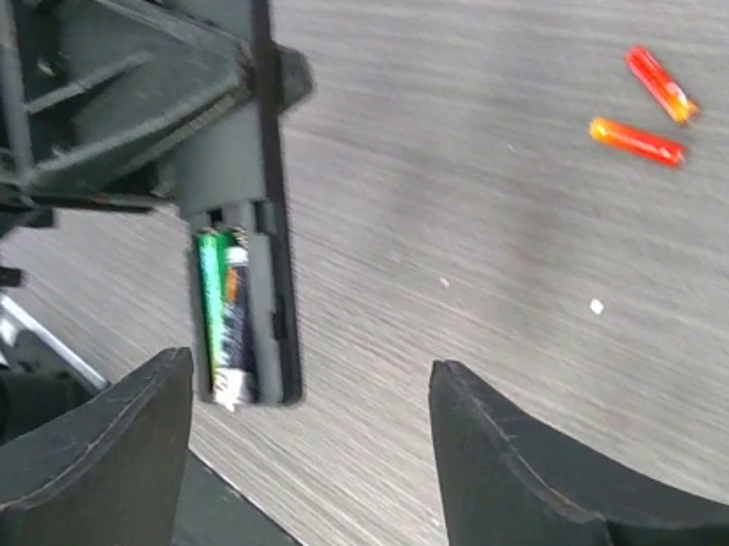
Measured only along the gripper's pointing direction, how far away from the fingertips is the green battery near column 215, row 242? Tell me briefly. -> Around 5.1 cm forward.
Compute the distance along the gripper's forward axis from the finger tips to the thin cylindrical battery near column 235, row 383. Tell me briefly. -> Still 1.6 cm.
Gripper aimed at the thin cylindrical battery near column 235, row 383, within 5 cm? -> yep
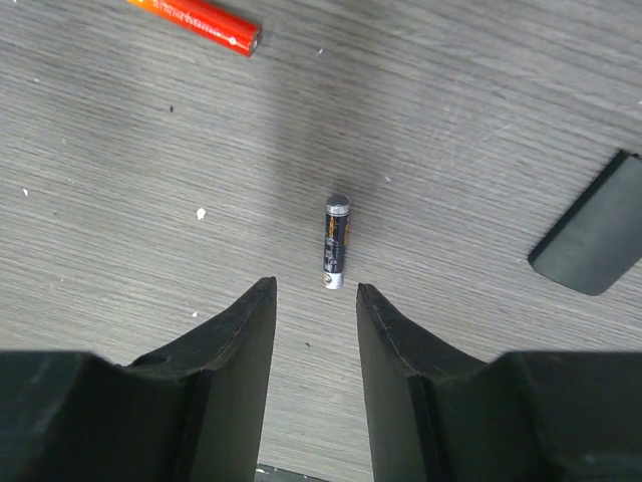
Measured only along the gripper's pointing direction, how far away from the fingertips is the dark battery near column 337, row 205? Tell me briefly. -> Around 2.9 cm forward.
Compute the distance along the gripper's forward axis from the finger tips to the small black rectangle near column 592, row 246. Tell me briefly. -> Still 1.8 cm.
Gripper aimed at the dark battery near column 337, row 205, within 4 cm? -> yep
